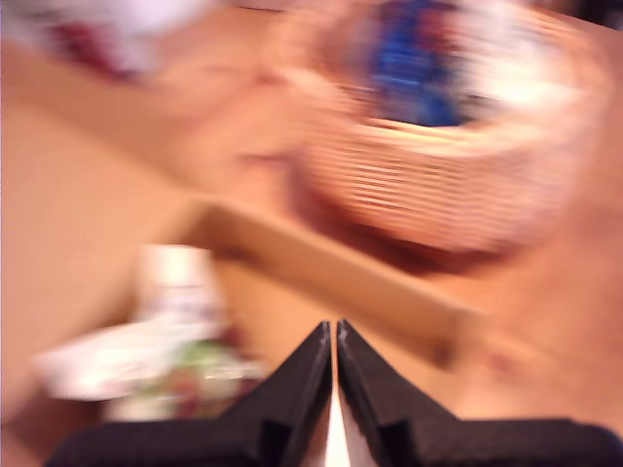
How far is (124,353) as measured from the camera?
0.247 m

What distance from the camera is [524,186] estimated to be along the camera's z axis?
0.287 metres

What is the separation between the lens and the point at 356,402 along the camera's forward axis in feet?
0.305

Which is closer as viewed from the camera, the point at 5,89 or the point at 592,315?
the point at 592,315

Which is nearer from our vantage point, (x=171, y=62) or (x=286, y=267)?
(x=286, y=267)

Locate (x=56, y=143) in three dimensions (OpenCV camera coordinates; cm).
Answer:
(-19.6, -7.2, 33.2)

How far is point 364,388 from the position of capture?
9.0cm

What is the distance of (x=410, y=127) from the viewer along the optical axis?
24.7cm

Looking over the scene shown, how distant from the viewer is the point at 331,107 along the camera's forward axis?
266 mm

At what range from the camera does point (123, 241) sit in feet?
0.951

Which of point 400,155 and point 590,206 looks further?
point 590,206

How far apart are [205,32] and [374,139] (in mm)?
429

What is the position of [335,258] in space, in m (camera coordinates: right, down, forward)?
(0.011, 0.012, 0.271)

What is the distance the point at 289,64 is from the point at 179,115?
0.225m

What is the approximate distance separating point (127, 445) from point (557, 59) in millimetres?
312

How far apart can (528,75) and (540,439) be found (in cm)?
27.0

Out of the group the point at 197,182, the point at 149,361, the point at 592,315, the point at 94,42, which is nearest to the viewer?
the point at 149,361

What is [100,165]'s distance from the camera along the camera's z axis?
0.323 meters

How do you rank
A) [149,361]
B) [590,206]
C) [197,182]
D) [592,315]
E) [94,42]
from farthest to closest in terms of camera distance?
[94,42] → [197,182] → [590,206] → [592,315] → [149,361]

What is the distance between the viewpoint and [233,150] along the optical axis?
43.6cm

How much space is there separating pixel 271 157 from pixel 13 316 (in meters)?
0.246

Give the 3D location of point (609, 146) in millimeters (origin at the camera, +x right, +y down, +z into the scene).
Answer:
(255, -81, 386)

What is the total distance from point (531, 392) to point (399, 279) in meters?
0.111
